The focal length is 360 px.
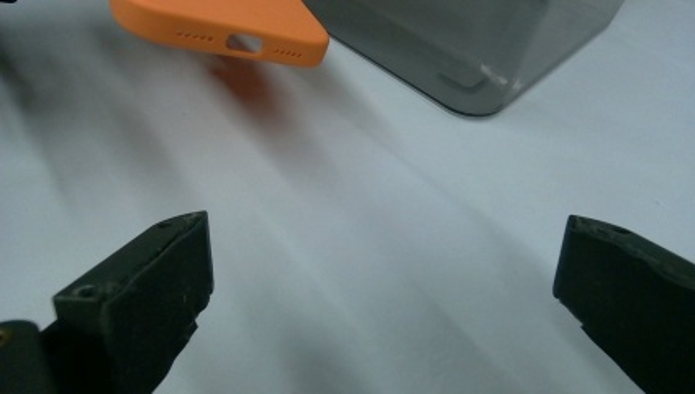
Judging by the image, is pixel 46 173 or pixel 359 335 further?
pixel 46 173

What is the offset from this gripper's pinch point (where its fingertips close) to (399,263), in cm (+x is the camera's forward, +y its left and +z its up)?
(2.4, -1.1, -1.9)

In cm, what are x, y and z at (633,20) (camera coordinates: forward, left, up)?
(23.8, -19.3, 11.8)

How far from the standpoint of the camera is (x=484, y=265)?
13.6 cm

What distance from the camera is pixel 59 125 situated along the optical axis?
0.593ft

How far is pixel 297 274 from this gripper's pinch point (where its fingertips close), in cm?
4.1

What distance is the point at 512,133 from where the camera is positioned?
0.176 metres

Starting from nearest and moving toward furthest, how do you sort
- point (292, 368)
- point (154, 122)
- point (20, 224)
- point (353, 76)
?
point (292, 368) → point (20, 224) → point (154, 122) → point (353, 76)

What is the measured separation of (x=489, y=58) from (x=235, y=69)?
0.491ft

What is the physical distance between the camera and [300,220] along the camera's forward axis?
0.482 ft

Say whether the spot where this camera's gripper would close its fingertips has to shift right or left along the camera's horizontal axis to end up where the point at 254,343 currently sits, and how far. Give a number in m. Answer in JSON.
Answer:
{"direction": "left", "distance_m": 0.040}

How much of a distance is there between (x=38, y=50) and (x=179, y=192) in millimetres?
161

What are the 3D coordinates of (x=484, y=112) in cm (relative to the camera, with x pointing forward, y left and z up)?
(18.2, -7.1, 4.3)

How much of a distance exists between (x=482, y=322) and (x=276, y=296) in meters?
0.073

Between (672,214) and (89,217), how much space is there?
244mm

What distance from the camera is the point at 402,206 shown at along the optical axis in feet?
0.496

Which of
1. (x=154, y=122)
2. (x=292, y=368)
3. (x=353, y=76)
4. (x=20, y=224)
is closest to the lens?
(x=292, y=368)

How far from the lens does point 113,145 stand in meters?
0.172

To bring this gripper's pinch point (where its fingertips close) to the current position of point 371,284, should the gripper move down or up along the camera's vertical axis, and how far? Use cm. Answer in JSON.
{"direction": "down", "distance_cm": 2.6}

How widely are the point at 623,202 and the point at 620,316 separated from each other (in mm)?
107

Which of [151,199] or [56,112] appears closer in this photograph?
[151,199]

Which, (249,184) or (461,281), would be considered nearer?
(461,281)

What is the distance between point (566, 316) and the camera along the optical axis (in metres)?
0.124

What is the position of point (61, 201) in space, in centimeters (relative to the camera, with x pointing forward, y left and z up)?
(15.4, 12.4, -0.2)

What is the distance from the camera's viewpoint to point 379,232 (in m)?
0.144

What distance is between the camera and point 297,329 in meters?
0.122
